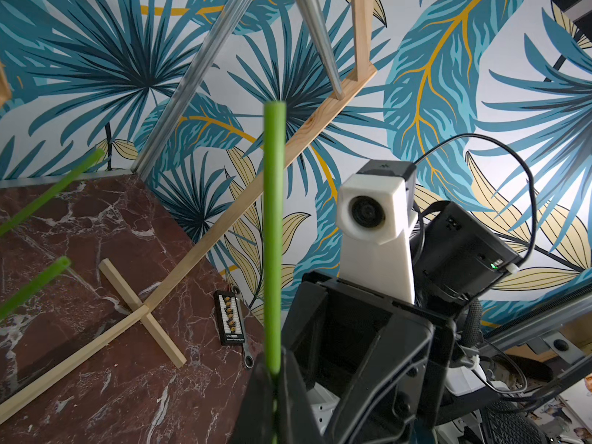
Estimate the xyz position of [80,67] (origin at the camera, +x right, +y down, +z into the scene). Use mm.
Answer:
(-427, -287, 454)

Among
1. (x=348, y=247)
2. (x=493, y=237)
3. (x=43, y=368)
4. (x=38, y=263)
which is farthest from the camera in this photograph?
(x=38, y=263)

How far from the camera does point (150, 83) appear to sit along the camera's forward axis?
611 millimetres

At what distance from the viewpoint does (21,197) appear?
0.47 meters

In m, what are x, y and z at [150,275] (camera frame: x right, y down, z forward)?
(-0.368, 0.125, 0.594)

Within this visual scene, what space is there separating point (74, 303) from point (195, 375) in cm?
28.0

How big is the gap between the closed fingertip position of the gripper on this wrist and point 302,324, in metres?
0.06

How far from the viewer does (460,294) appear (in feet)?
0.70

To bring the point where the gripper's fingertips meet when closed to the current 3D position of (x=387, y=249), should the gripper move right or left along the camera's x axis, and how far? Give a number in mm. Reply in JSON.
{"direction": "right", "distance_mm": 64}

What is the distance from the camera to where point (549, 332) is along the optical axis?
631 mm

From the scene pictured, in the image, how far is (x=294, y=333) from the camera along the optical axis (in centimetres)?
14.4

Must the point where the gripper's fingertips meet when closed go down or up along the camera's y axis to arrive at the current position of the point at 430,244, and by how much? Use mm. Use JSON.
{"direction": "up", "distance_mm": 33}

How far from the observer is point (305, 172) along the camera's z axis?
69.0cm

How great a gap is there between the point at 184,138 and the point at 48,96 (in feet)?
1.13

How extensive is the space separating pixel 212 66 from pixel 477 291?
76.7 centimetres

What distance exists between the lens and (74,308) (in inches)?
17.00

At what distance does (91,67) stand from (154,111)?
221 mm

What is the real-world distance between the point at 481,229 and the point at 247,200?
28.6 centimetres

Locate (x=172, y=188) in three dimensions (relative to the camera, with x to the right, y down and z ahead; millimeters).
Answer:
(-425, -107, 816)

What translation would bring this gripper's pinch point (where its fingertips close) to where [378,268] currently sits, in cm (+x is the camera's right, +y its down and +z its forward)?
(6.2, -2.1, 7.4)

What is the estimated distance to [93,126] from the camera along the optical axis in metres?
0.57

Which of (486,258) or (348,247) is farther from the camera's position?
(486,258)

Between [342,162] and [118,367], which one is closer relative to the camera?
[118,367]

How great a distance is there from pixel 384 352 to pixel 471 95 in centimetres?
62.5

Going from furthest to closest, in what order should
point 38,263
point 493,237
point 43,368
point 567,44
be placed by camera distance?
1. point 567,44
2. point 38,263
3. point 43,368
4. point 493,237

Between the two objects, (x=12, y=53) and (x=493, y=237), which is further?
(x=12, y=53)

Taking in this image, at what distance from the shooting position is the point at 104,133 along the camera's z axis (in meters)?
0.60
